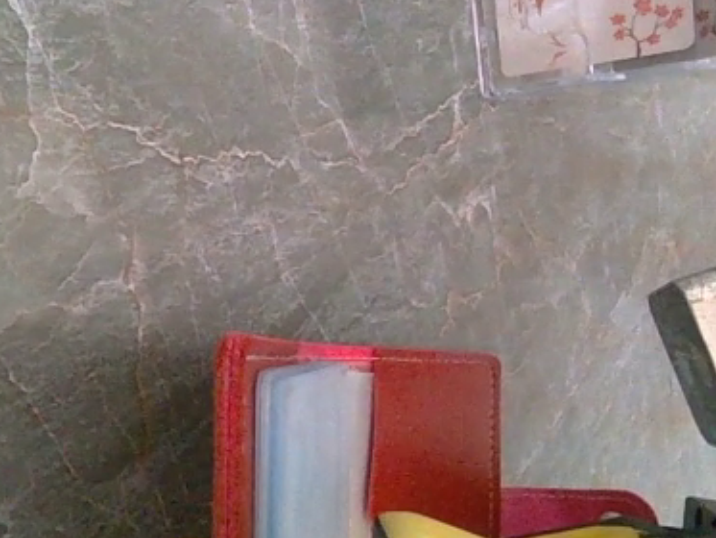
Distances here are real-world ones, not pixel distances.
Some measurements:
need distance point (601, 10) to point (333, 473)
=> About 0.181 m, straight-line.
hey which is further back, point (235, 310) or point (333, 473)
=> Point (235, 310) lies farther out.
Determine whether point (601, 10) is located at a distance greater than 0.1 m from the camera.
=> yes
